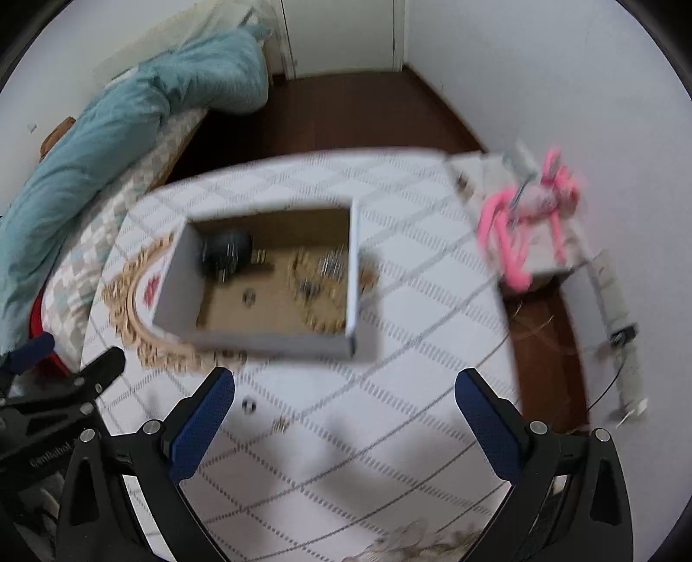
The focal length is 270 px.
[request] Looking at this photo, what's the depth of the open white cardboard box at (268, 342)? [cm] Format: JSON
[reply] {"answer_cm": 20.3}
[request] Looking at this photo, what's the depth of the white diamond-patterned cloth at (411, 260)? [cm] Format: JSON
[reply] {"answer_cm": 27.9}
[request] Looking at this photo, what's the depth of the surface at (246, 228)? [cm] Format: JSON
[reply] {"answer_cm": 25.2}
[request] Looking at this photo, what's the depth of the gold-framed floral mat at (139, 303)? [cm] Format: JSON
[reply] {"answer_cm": 28.0}
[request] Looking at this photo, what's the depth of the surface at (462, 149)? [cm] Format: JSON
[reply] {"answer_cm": 104.6}
